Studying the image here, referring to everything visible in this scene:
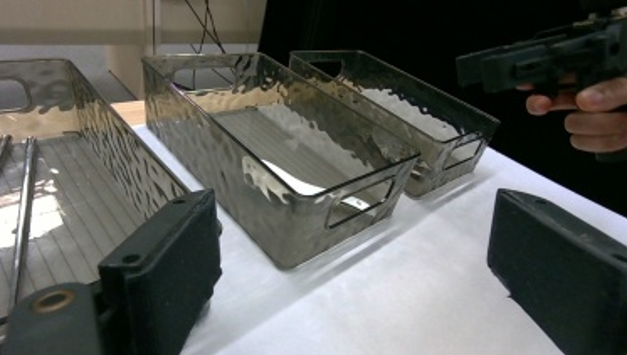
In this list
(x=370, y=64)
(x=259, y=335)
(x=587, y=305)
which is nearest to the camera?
(x=587, y=305)

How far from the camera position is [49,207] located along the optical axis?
0.942 ft

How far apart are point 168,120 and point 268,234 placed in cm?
16.8

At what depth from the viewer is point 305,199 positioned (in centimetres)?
24.4

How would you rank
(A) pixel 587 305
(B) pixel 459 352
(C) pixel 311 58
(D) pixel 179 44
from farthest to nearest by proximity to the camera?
(D) pixel 179 44
(C) pixel 311 58
(B) pixel 459 352
(A) pixel 587 305

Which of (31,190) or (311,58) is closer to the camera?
(31,190)

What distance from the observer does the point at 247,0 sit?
139.8 centimetres

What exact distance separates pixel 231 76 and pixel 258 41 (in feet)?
3.811

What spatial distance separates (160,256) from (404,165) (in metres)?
0.277

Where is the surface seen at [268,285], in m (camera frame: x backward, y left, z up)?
(-0.273, 0.034, -0.081)

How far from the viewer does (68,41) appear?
115.8cm

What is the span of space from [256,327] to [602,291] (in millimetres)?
217

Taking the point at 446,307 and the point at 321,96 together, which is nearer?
the point at 446,307

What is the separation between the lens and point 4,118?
330 mm

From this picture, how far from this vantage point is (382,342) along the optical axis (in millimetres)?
253

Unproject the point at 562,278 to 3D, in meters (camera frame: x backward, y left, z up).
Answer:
(-0.070, -0.050, -0.020)

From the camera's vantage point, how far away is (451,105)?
1.660 ft

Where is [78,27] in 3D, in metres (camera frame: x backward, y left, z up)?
(-1.146, 0.722, 0.460)

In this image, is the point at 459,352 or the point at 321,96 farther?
the point at 321,96

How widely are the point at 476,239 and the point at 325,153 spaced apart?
7.53 inches

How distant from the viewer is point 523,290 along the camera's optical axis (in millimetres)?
81

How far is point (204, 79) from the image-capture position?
442 millimetres

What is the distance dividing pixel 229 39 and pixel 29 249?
1.333m
